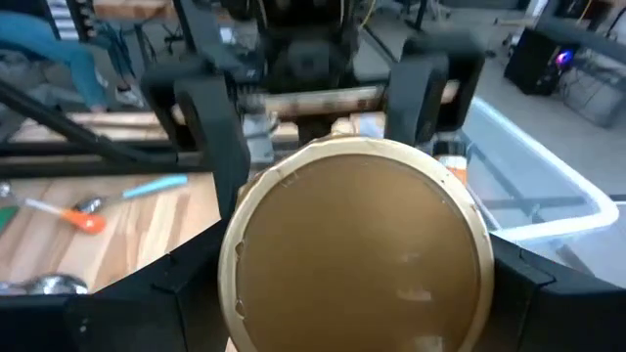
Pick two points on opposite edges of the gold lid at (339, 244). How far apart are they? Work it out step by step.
Actual size ~ 5.7 cm
Edge pixels: (223, 244), (489, 244)
Size in the image = 489 - 223 = 266 px
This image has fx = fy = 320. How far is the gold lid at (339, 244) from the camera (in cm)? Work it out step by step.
Depth = focal length * actual size / size in the image = 320 * 5.7 / 266 = 6.9 cm
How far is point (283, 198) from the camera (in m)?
0.068
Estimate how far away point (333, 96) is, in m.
0.183
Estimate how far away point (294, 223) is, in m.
0.068
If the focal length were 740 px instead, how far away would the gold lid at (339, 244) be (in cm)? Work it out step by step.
Depth = focal length * actual size / size in the image = 740 * 5.7 / 266 = 15.9 cm
